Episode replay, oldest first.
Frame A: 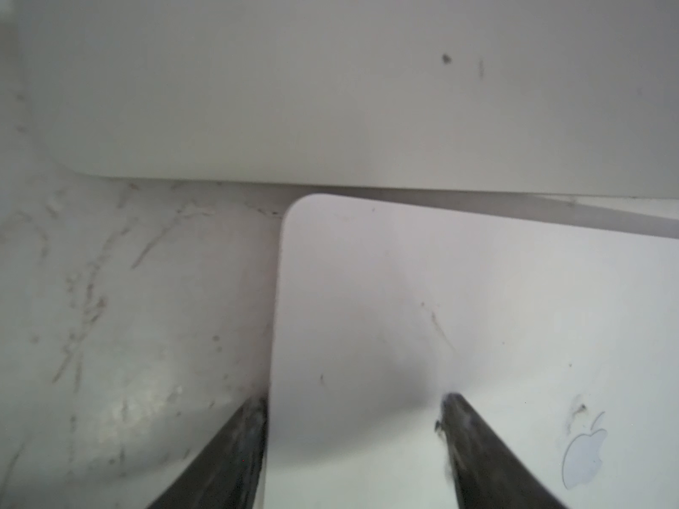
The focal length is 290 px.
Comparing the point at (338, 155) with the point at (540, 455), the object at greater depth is the point at (540, 455).
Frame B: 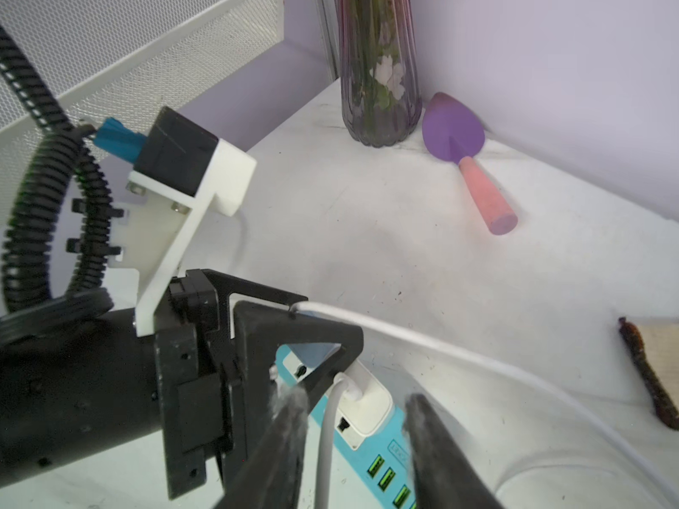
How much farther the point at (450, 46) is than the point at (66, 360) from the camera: 23 centimeters.
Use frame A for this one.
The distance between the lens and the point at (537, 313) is 11 centimeters.
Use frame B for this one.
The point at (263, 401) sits 13 centimeters from the camera.
